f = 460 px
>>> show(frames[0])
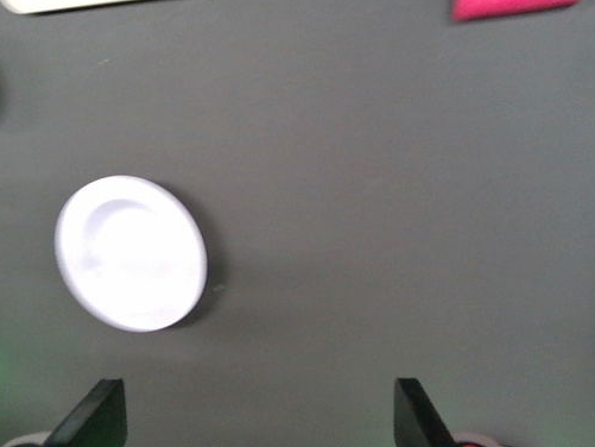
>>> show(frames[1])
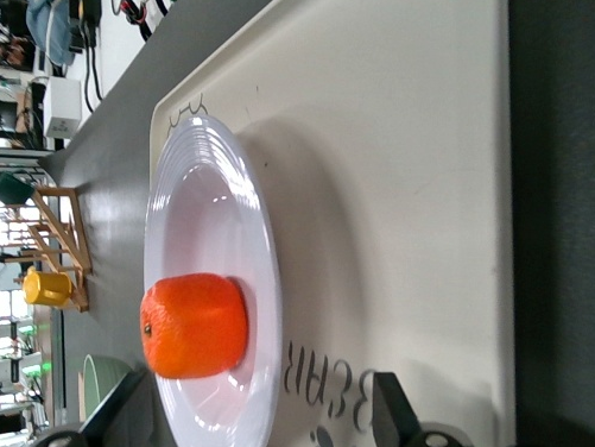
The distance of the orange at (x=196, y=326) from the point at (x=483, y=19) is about 20.7 centimetres.
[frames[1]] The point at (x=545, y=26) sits 13.3 centimetres from the camera.
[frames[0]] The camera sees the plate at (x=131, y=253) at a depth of 63.7 centimetres.
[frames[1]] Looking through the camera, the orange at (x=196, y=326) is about 26.4 centimetres away.
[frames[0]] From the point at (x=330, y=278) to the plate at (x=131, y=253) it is 28.1 centimetres.
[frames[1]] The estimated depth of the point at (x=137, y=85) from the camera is 51.4 centimetres.
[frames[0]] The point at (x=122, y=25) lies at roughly 57.0 centimetres from the camera.
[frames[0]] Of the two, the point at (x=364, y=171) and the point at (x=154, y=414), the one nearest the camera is the point at (x=364, y=171).
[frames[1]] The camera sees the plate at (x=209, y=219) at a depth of 33.0 centimetres.
